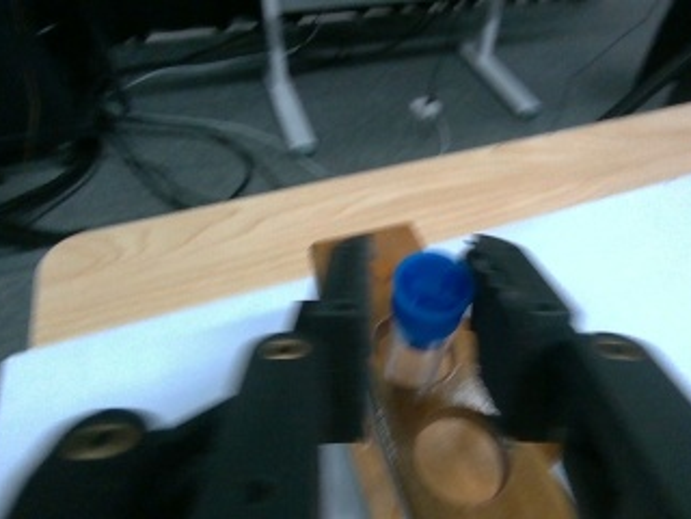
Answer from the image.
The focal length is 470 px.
> quick q: the wooden rack at 450,455 under 6 centimetres from the cam?
No
> quick q: point 132,204 under 290 centimetres from the cam?
Yes
> quick q: the blue-capped tube at 428,295 under 10 centimetres from the cam?
Yes
> quick q: point 18,457 under 15 centimetres from the cam?
No
> quick q: point 428,368 under 20 centimetres from the cam?
Yes
> quick q: point 413,46 under 260 centimetres from the cam?
Yes
